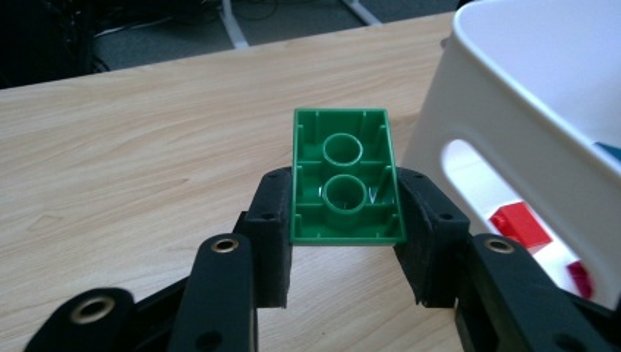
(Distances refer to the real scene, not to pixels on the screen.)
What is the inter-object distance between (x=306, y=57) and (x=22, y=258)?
32.3cm

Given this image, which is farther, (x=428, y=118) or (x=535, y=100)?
(x=428, y=118)

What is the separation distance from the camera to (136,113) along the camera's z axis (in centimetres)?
30.5

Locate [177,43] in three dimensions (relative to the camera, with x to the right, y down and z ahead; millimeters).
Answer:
(-642, -643, 1527)

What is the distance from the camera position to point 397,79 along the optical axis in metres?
0.368

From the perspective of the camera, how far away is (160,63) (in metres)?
0.356

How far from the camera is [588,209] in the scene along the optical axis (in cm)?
10.5

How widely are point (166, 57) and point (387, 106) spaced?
1414mm

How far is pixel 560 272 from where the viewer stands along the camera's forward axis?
8.96 inches

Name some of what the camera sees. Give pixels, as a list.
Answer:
- green brick [344, 176]

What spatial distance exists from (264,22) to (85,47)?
0.842m

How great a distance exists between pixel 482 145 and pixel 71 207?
27.9cm

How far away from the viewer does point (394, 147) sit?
302mm

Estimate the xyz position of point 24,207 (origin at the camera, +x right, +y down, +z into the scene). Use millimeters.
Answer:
(-215, 23, 237)

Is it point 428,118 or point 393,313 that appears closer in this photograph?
point 428,118

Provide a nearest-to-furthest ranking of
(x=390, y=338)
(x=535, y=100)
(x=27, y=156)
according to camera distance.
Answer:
1. (x=535, y=100)
2. (x=390, y=338)
3. (x=27, y=156)

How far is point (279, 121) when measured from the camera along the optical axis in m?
0.312

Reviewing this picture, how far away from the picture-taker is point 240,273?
0.060 meters
